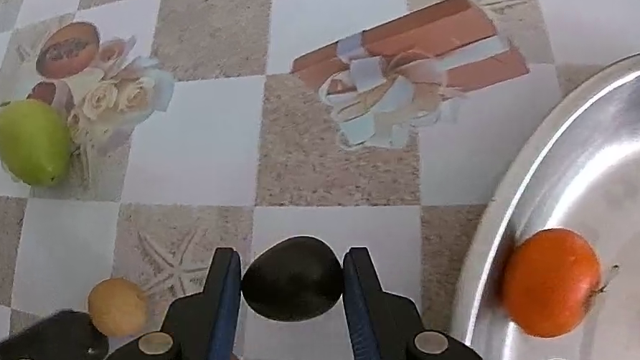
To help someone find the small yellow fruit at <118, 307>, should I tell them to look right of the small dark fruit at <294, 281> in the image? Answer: No
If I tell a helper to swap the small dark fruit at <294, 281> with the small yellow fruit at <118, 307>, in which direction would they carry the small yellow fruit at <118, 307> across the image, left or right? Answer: Right
